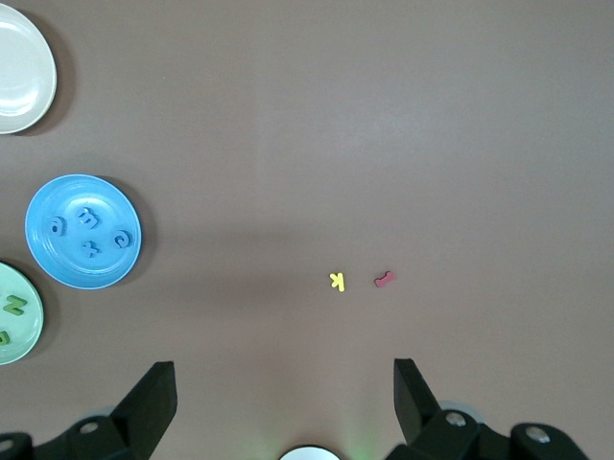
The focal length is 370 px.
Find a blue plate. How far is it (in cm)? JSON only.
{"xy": [82, 222], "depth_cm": 63.8}
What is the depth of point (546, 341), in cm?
66.4
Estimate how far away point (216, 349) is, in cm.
68.2
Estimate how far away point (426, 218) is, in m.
0.632
